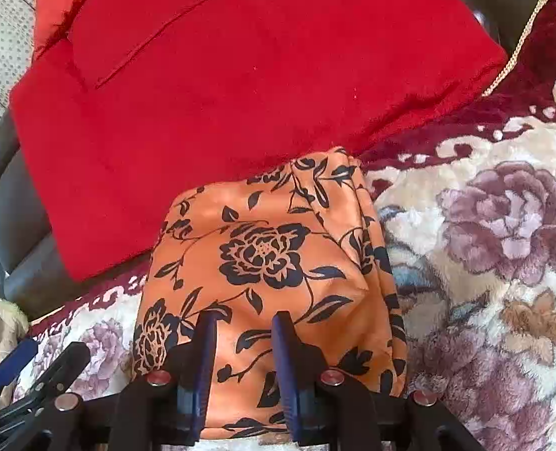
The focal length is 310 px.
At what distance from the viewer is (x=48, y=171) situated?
0.497 metres

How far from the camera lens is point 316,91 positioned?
0.370m

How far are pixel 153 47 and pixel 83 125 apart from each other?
0.672ft

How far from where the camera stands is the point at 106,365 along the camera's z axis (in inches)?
12.92

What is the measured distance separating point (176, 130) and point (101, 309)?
1.012 feet

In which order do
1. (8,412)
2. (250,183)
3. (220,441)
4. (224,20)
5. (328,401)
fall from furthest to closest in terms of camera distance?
(224,20)
(250,183)
(220,441)
(8,412)
(328,401)

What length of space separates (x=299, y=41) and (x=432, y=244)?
309mm

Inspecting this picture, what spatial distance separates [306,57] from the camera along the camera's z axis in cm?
36.5

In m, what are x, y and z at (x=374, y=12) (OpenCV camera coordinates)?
(0.141, -0.290, 0.332)

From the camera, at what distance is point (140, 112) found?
0.446 metres

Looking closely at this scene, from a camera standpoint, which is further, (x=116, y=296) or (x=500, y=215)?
(x=116, y=296)

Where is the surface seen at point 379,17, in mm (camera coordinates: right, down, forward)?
(147, -280, 331)

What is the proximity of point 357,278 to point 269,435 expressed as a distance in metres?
0.124

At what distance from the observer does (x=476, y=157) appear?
0.259 metres

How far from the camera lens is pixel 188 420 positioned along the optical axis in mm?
66

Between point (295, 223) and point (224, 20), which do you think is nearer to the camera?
point (295, 223)

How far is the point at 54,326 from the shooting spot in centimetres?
50.7

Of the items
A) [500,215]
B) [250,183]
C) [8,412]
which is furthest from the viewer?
[250,183]

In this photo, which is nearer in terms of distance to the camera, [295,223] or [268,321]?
[268,321]

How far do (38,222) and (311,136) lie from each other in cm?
65.9

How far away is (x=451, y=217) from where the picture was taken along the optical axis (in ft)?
0.749

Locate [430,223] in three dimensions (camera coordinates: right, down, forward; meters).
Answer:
(0.130, -0.002, 0.237)

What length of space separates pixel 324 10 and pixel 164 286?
39.8 centimetres
